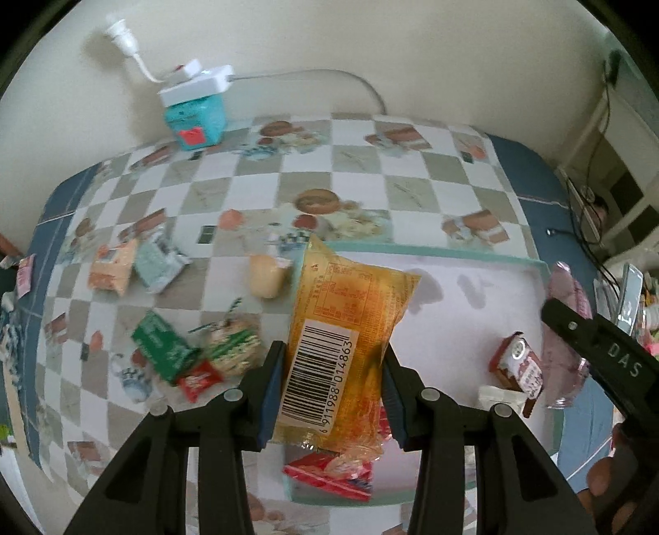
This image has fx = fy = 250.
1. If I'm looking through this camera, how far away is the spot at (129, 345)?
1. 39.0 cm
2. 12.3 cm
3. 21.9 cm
3
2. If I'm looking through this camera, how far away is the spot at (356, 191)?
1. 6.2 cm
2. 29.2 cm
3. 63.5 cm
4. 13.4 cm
2
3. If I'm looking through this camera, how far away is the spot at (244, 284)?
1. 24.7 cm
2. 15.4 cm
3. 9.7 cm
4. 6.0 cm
1
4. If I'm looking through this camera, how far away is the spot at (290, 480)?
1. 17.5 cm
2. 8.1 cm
1
